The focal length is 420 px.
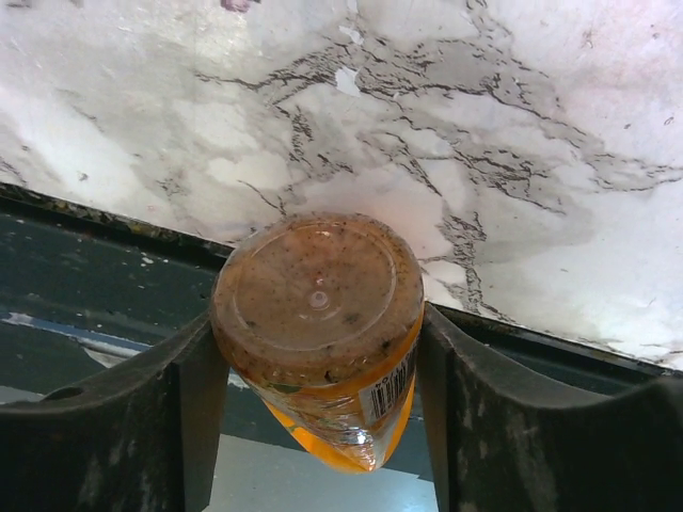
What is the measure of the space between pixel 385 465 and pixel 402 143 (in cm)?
20.5

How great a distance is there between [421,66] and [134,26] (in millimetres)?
81

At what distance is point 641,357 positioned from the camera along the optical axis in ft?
0.612

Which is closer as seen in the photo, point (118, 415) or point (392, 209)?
point (118, 415)

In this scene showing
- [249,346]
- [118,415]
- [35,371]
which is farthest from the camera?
[35,371]

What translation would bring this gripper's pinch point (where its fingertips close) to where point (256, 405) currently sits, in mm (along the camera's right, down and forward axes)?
(-41, 59, 75)

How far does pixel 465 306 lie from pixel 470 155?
0.068 m

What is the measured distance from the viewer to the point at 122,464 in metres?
0.070

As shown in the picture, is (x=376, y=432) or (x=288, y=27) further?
(x=376, y=432)

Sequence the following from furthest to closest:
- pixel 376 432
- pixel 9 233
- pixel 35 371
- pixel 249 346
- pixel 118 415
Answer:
1. pixel 35 371
2. pixel 9 233
3. pixel 376 432
4. pixel 249 346
5. pixel 118 415

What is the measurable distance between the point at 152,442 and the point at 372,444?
8.8 cm

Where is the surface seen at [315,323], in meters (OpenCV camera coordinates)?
(-0.008, 0.017, 0.113)

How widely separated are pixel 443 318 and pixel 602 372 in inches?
4.65

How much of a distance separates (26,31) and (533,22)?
14.0 cm

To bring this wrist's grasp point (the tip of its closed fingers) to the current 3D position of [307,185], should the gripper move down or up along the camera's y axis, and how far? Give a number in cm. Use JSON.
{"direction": "up", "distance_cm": 4.5}

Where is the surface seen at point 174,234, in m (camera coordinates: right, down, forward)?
(-0.067, -0.010, 0.165)

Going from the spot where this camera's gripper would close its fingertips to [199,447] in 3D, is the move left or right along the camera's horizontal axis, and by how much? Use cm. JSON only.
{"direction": "left", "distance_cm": 3.1}

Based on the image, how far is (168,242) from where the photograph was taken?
16.8 cm

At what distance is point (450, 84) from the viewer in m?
0.119

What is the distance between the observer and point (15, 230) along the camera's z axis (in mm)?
164

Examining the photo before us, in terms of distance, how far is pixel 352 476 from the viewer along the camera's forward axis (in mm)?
267

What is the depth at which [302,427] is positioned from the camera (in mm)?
140

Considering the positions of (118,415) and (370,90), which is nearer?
(118,415)

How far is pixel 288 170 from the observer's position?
140 mm

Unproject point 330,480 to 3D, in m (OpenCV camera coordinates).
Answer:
(-0.010, 0.146, 0.273)

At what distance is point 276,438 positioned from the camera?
0.801 feet

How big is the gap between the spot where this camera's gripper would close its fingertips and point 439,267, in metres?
0.047
